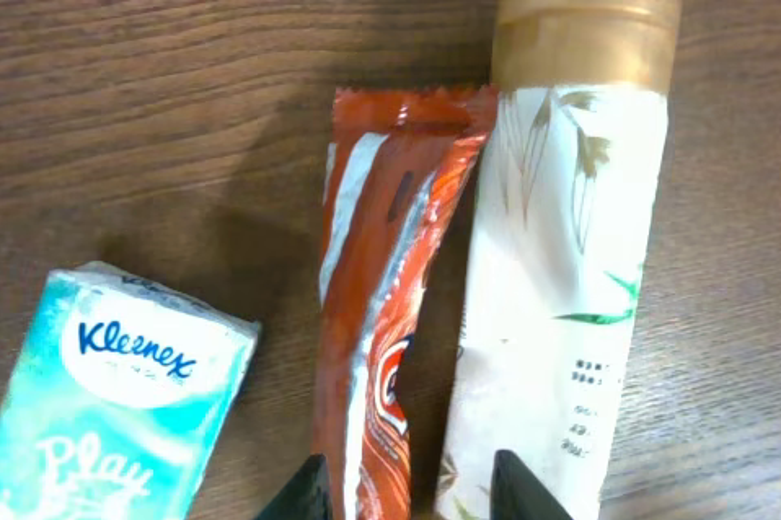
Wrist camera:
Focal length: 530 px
If the arm slides the tube at pixel x=582, y=49 to the left in the image, does that move it toward or away from the Kleenex pack at pixel x=129, y=372? -> toward
Turn this photo 90° to the right: does the Kleenex pack at pixel x=129, y=372 end up below or above the tube at pixel x=582, y=49? -> above
